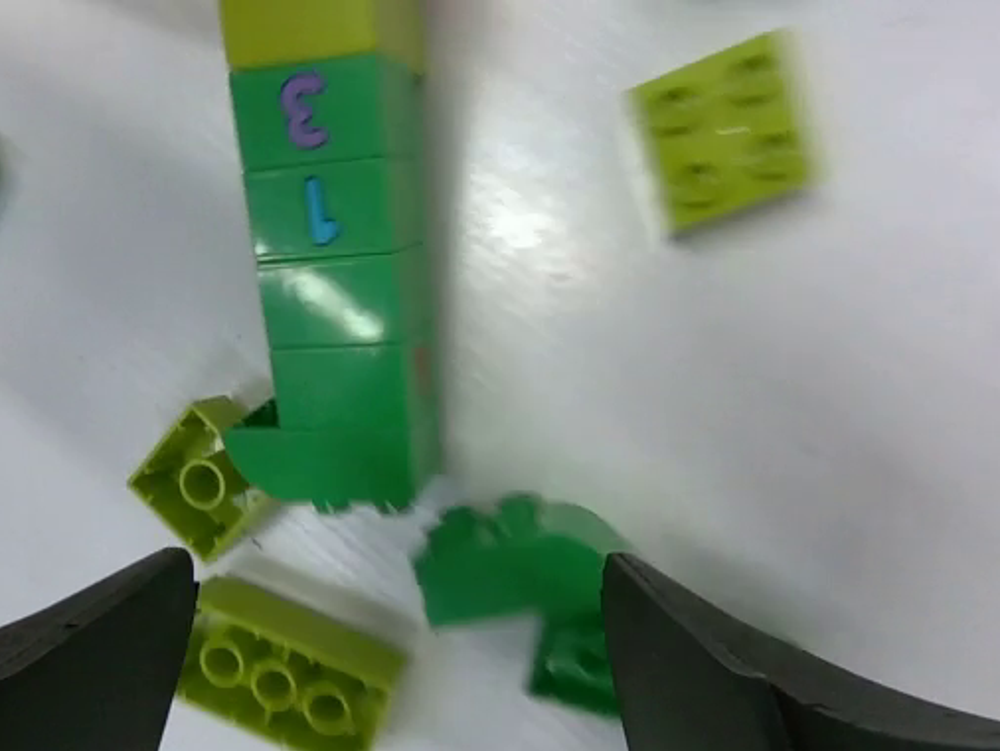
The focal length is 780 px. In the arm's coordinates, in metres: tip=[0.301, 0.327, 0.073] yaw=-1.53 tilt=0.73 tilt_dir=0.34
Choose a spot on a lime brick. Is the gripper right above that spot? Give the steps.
Lime brick: pixel (720, 129)
Going straight down, the gripper lands at: (448, 513)
Gap right in the picture ≈ 0.058 m
Gap up in the picture ≈ 0.087 m
Picture right, in the arm's axes = (cos(yaw), sin(yaw)) = (cos(-1.53), sin(-1.53)) = (0.041, -0.999)
Picture up, in the arm's axes = (-sin(yaw), cos(yaw)) = (0.999, 0.041)
Move = gap right · picture right + gap up · picture up = 0.058 · (0.041, -0.999) + 0.087 · (0.999, 0.041) = (0.089, -0.054) m
Goal = tip + move = (0.301, 0.327) + (0.089, -0.054) = (0.390, 0.273) m
Length of the move = √(0.089² + (-0.054)²) = 0.104 m
Lined up (within 0.02 m)? 0.104 ≥ 0.02, so no
